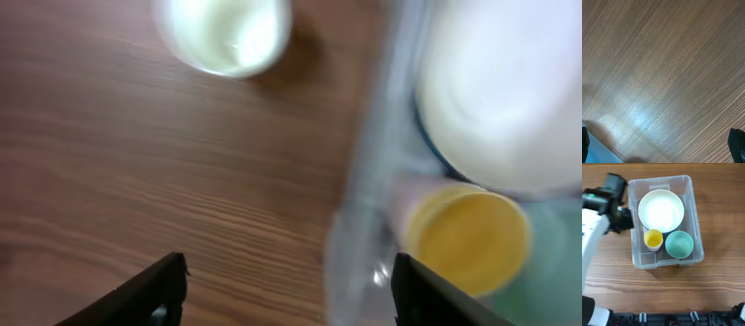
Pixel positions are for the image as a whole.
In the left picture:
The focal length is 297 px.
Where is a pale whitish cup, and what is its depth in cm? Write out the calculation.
Location: (222, 32)
Edge pixels: (163, 39), (289, 39)
Size in pixels = 289 - 163 = 126 px
Physical size ~ 11.4 cm
Distance = focal length * physical size / size in pixels = 297 * 11.4 / 126 = 26.9 cm
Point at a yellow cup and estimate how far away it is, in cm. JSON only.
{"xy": [468, 235], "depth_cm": 17.5}
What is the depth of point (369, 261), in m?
0.31
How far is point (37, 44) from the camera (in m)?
0.27
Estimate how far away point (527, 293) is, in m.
0.28
